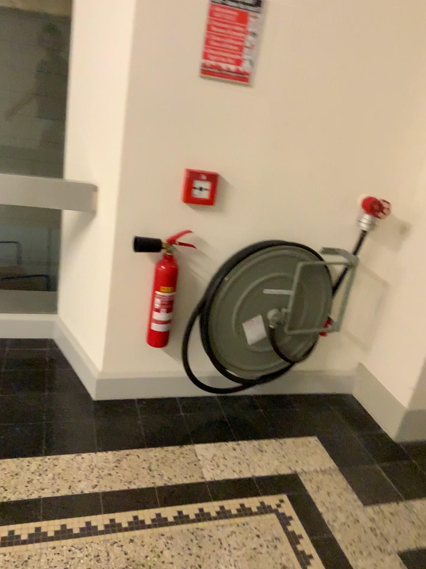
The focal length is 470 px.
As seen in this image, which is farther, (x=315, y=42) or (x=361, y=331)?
(x=361, y=331)

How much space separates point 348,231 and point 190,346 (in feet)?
3.08

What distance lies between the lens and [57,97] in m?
2.20

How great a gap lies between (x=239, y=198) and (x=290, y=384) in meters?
1.07

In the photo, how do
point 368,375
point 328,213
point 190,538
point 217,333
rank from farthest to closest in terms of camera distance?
1. point 368,375
2. point 328,213
3. point 217,333
4. point 190,538

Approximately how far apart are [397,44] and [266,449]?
1810mm

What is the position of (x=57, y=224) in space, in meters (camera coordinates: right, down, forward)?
(-0.81, -0.30, 2.44)

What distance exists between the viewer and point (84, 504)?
65.0 inches

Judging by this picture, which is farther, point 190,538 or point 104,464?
point 104,464

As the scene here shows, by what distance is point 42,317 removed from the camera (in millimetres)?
2613

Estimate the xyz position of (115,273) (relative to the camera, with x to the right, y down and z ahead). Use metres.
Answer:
(-0.42, -0.04, 2.02)

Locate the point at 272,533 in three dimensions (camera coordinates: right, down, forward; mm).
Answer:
(208, 885, 1665)

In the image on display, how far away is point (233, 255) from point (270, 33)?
34.7 inches

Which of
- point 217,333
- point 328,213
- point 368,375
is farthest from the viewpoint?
point 368,375

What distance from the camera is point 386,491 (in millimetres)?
1954

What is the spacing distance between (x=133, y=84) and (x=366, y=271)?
1.43 meters

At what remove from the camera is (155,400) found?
2252 mm

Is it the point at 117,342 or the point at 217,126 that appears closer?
the point at 217,126

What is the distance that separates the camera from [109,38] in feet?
5.94

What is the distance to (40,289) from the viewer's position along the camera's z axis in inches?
108

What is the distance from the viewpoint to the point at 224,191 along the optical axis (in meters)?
2.02

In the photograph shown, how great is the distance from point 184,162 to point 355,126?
0.78m

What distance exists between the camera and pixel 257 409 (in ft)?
7.62
